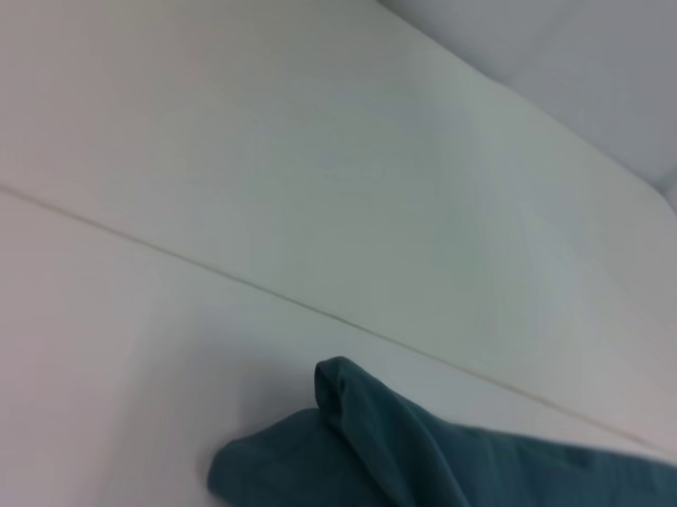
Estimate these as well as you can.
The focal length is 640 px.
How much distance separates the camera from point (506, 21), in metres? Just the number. 0.88
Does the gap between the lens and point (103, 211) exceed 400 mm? No
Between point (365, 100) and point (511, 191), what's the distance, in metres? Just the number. 0.19
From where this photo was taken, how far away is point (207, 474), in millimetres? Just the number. 259
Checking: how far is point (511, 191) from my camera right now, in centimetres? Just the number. 68
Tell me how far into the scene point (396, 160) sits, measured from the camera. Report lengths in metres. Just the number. 0.56
